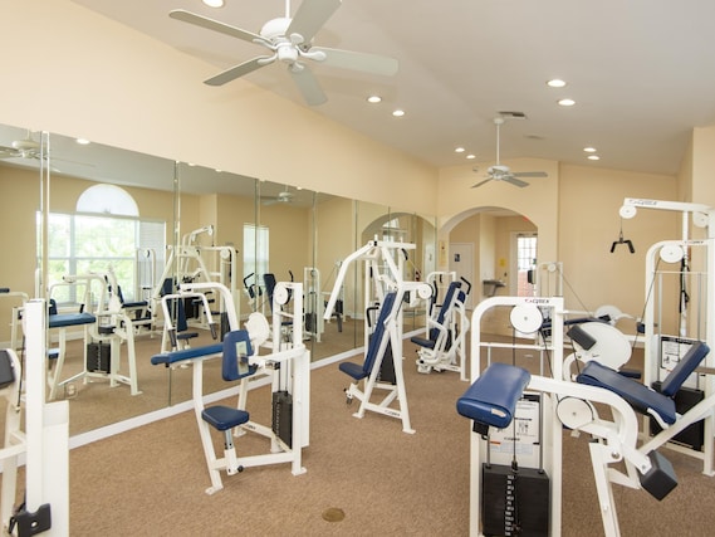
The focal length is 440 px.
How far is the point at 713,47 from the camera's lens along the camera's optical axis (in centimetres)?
257

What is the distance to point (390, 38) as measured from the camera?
3.23 m

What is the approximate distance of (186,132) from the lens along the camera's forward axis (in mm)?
3769

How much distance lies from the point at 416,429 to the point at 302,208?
2.80 m

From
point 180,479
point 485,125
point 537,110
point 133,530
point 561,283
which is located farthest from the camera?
point 561,283

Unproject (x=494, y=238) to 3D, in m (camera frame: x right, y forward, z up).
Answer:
(3.89, 12.23, 0.85)

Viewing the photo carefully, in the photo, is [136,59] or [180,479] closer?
[180,479]

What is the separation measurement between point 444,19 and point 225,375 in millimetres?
2610

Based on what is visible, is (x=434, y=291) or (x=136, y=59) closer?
(x=136, y=59)

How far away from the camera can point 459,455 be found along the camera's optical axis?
115 inches

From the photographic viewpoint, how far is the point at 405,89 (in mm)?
4244

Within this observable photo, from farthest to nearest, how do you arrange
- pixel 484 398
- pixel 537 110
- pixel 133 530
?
1. pixel 537 110
2. pixel 133 530
3. pixel 484 398

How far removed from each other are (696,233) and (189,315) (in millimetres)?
5140

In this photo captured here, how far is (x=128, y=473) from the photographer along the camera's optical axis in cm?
269

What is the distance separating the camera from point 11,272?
2.81 metres

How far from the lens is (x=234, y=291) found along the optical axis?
14.2 feet

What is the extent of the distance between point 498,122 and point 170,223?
12.0 ft

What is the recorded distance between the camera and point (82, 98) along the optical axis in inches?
122

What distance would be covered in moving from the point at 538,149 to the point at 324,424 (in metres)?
4.79

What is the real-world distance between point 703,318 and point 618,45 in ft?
9.26

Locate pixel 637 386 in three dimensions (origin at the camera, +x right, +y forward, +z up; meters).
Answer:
(1.39, 2.12, -0.59)

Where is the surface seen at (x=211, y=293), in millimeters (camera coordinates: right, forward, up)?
(-1407, 4277, -244)

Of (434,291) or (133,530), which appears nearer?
(133,530)
